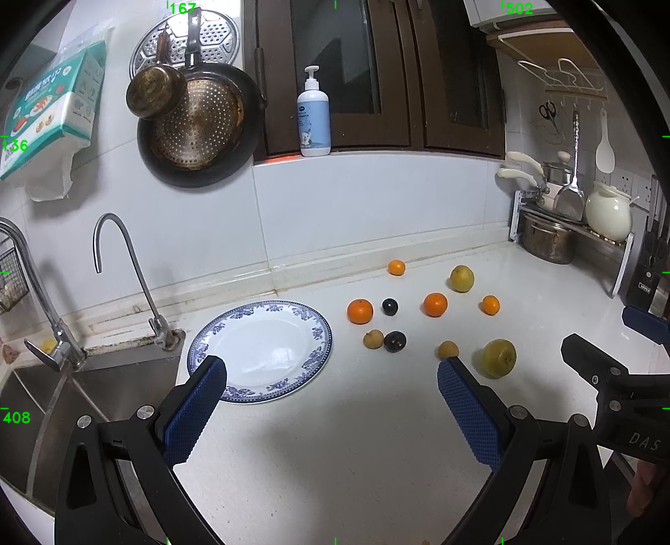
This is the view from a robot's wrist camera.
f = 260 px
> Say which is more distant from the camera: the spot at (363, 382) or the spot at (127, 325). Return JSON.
{"result": "spot at (127, 325)"}
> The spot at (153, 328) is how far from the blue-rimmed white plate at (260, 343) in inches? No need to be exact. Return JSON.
{"result_in": 7}
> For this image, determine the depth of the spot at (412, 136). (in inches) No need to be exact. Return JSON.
{"result_in": 20}
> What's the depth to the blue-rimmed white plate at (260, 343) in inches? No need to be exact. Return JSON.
{"result_in": 14}
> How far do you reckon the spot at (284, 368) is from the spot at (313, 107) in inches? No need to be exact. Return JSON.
{"result_in": 17}
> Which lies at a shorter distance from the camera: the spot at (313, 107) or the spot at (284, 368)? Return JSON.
{"result": "spot at (284, 368)"}
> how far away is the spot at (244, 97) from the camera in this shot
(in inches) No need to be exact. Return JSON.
{"result_in": 12}
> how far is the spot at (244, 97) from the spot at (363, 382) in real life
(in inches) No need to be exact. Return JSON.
{"result_in": 17}
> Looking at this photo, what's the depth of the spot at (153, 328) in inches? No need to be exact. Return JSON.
{"result_in": 13}
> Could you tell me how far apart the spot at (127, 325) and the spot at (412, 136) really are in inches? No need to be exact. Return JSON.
{"result_in": 31}
